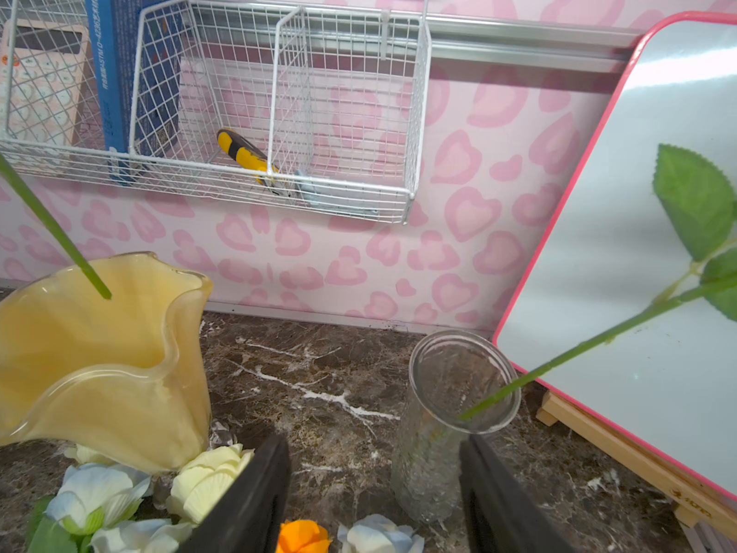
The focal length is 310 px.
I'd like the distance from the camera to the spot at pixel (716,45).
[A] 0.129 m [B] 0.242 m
[B] 0.242 m
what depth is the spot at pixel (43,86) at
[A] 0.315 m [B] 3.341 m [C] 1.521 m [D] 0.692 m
[A] 0.315 m
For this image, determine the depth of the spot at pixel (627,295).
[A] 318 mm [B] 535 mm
[A] 318 mm
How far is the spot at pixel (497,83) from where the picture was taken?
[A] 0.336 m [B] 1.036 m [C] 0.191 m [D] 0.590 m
[A] 0.336 m
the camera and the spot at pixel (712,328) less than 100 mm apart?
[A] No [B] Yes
[A] No
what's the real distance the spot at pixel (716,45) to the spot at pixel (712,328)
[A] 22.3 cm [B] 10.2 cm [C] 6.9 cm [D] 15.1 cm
[A] 22.3 cm
